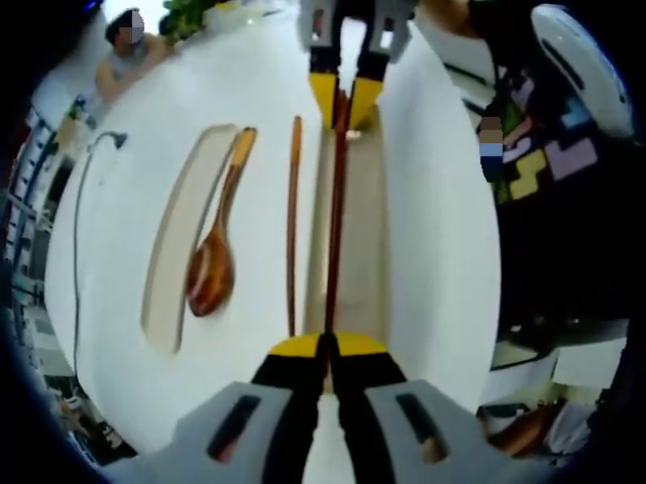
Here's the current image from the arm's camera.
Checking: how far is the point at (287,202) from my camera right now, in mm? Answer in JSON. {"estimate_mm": 164}
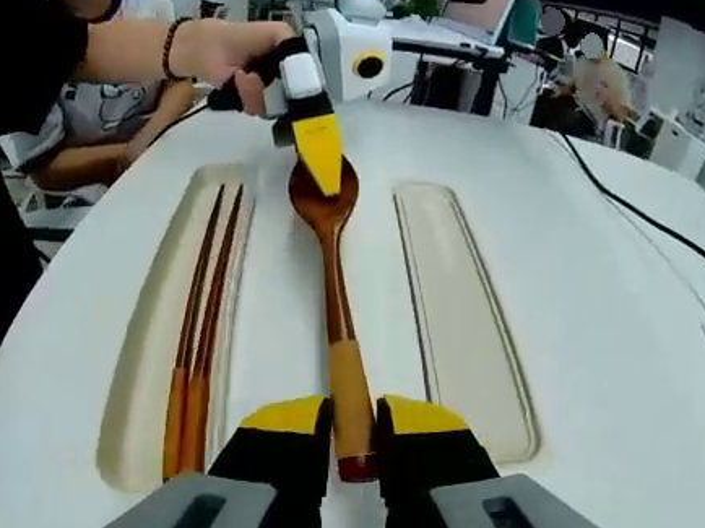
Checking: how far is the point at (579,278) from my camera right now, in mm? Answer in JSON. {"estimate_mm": 233}
